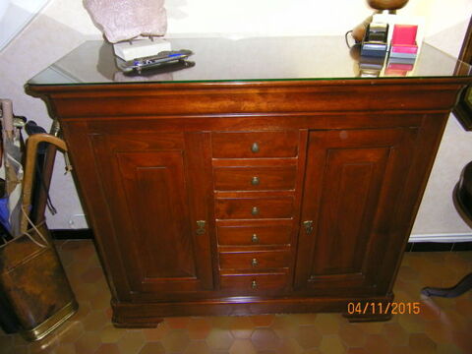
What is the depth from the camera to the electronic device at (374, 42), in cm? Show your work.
Opposite edges: (374, 23), (374, 58)
Real span across the line of sight: about 11.1 cm
Apparent span = 58 - 23 = 35 px
Focal length: about 380 px
Distance = focal length * real span / apparent span = 380 * 11.1 / 35 = 120.5 cm
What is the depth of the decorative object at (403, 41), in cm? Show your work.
Opposite edges: (403, 24), (403, 59)
Real span across the line of sight: about 11.0 cm
Apparent span = 59 - 24 = 35 px
Distance = focal length * real span / apparent span = 380 * 11.0 / 35 = 119.4 cm
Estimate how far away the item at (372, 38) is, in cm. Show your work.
Opposite edges: (374, 23), (374, 58)
Real span across the line of sight: about 11.1 cm
Apparent span = 58 - 23 = 35 px
Distance = focal length * real span / apparent span = 380 * 11.1 / 35 = 120.5 cm
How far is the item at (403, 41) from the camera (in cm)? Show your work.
Opposite edges: (403, 24), (403, 59)
Real span across the line of sight: about 11.0 cm
Apparent span = 59 - 24 = 35 px
Distance = focal length * real span / apparent span = 380 * 11.0 / 35 = 119.4 cm
